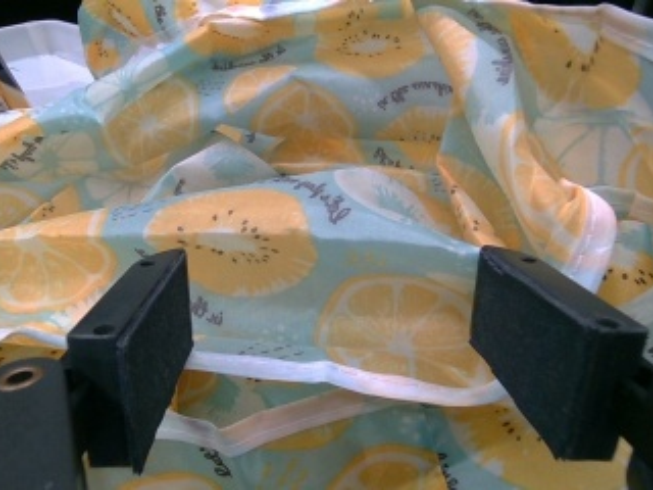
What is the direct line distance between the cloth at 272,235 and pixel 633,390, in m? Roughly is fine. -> Around 0.09m.
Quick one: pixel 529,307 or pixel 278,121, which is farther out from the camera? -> It's pixel 278,121.
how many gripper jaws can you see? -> there are two gripper jaws.
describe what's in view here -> a rumpled piece of light blue-green fabric printed with yellow and orange fruit slices fills most of the view, with a pale trim along its edges. two dark gripper jaws reach in from the left and right, and there's a bit of something white in the top left corner.
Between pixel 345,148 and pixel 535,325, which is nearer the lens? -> It looks like pixel 535,325 is nearer.
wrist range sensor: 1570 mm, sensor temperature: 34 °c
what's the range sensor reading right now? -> the range sensor reads 1570 mm.
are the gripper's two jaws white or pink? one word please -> neither
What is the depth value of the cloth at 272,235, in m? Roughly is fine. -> About 0.12m.
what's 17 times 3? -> it's 51
